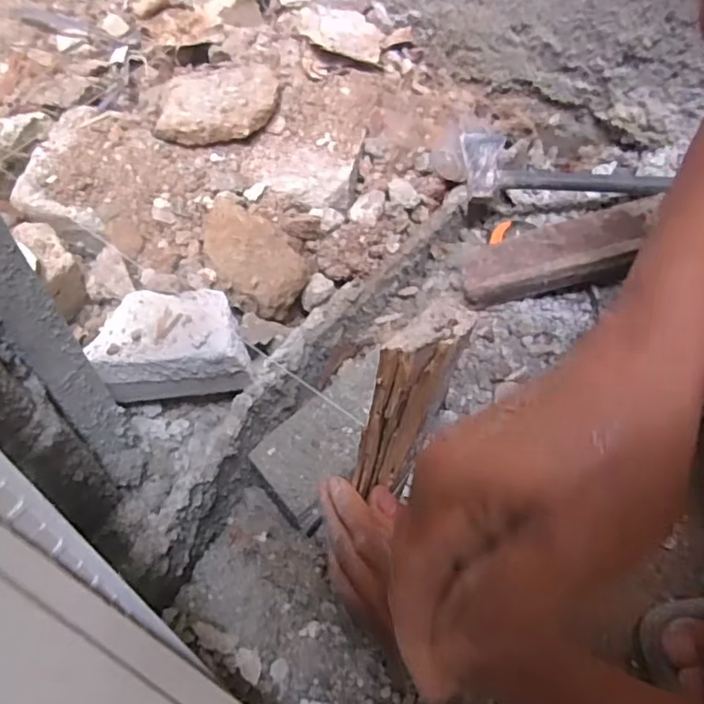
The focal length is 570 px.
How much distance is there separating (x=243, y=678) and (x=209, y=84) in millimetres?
629

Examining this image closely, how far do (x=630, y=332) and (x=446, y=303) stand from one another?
0.245 feet

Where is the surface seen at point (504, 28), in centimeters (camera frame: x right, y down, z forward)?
(20.2, -43.4, 74.1)

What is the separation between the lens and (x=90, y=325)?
598 mm

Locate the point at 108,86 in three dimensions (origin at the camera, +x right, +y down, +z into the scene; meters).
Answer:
(-0.350, -0.383, 0.740)

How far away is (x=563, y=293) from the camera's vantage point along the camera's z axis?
0.675 metres

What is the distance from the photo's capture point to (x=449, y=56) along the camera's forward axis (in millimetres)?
820

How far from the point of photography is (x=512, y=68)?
77.9 cm

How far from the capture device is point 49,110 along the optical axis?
0.672m

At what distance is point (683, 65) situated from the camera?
0.671 meters

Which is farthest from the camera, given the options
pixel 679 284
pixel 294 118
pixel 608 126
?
pixel 608 126

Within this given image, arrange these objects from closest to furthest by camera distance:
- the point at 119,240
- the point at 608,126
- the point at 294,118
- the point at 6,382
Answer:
the point at 6,382, the point at 119,240, the point at 294,118, the point at 608,126

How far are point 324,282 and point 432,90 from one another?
407 mm

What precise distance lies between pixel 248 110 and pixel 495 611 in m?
0.621

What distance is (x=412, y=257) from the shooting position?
0.677m

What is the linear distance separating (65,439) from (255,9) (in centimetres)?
77.9

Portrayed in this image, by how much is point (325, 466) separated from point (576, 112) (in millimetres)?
596

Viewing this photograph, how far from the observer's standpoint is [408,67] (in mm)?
828

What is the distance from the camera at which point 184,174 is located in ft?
2.087

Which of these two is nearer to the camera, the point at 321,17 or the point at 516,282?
the point at 516,282

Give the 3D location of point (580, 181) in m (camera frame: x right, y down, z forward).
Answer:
(0.264, -0.205, 0.688)

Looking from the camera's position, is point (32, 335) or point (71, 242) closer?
point (32, 335)
